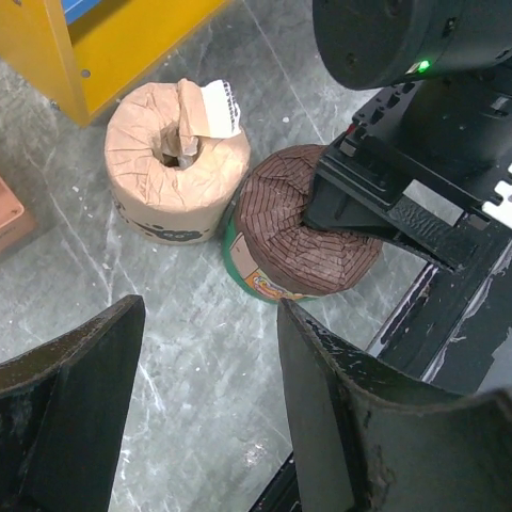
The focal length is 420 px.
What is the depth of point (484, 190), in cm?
21.4
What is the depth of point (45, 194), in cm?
40.3
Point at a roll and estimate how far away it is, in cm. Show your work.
Pixel: (178, 149)
Edges: (171, 84), (186, 244)
Apparent size = sqrt((186 - 171)^2 + (244 - 84)^2) = 161 px
Actual size: about 13.7 cm
Distance from the camera = focal length * actual size / apparent size = 420 * 13.7 / 161 = 35.7 cm
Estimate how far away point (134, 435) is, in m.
0.37
